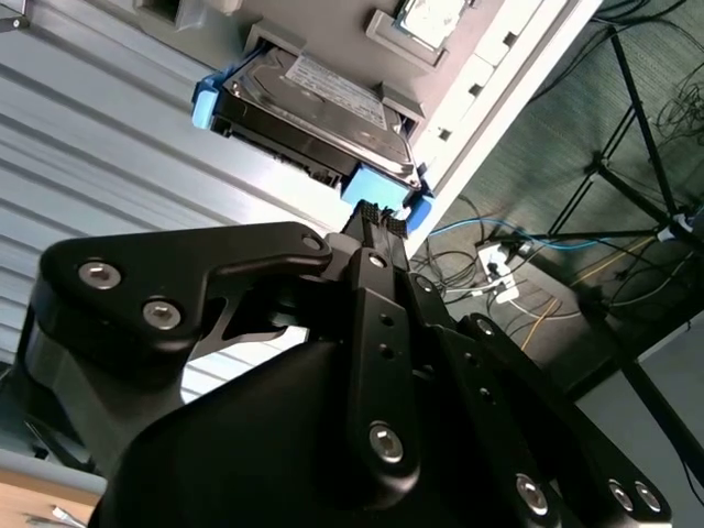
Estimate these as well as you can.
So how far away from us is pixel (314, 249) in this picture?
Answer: Around 11.1cm.
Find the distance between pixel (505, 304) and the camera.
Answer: 148.8cm.
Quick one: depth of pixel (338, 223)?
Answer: Depth: 39.4cm.
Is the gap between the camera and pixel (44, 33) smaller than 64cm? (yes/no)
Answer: yes
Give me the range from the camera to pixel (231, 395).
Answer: The depth is 6.9cm.
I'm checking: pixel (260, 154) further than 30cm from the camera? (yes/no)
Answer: yes
